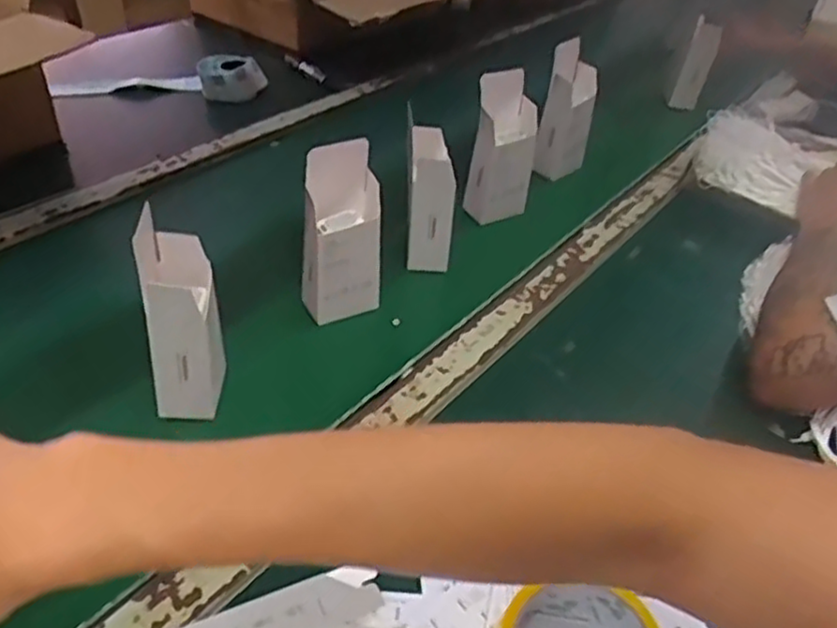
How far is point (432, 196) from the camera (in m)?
0.70
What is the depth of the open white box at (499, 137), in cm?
79.8
